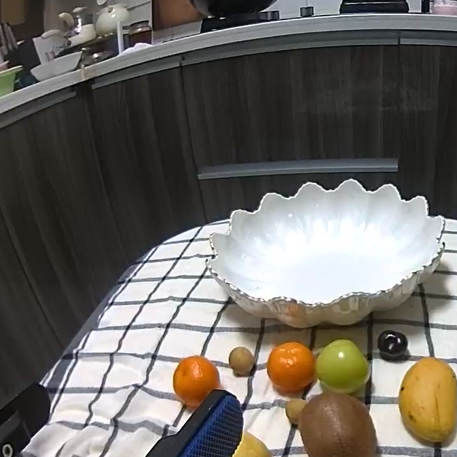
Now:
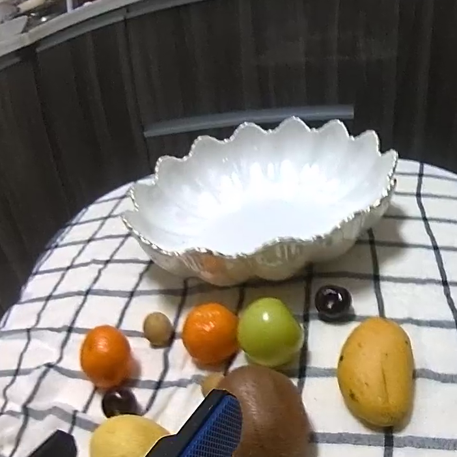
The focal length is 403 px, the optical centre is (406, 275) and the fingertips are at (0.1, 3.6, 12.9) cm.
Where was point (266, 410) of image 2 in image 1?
[348, 425]
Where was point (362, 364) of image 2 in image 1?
[419, 392]
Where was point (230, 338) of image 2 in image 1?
[309, 371]
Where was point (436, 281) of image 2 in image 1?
out of view
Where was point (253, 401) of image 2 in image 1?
[337, 418]
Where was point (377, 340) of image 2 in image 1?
[431, 374]
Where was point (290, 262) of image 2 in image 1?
[359, 311]
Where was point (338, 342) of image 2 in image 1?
[399, 376]
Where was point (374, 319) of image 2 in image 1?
[427, 358]
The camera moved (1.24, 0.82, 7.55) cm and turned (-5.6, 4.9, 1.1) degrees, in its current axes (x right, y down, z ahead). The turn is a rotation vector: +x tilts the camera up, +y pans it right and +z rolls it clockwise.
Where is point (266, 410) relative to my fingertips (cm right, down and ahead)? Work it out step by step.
Match in image 1: (348, 425)
Lens distortion: too large to triangulate
Estimated depth ≈ 19.9 cm
Right of the camera ≈ -7.6 cm
Down from the camera ≈ 7.3 cm
From the fingertips = (right, down, depth) - fingertips = (-7.6, 7.3, 19.9) - (0.1, 3.6, 12.9) = (-7.7, 3.7, 7.0) cm
If I closed now, would that point be between the fingertips? no
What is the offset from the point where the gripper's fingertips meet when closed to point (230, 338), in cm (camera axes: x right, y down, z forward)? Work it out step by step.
Match in image 1: (309, 371)
Lens distortion: too large to triangulate
Estimated depth ≈ 27.0 cm
Right of the camera ≈ -12.8 cm
Down from the camera ≈ 4.6 cm
From the fingertips = (right, down, depth) - fingertips = (-12.8, 4.6, 27.0) - (0.1, 3.6, 12.9) = (-12.9, 1.0, 14.1) cm
If I closed now, would that point be between the fingertips? no
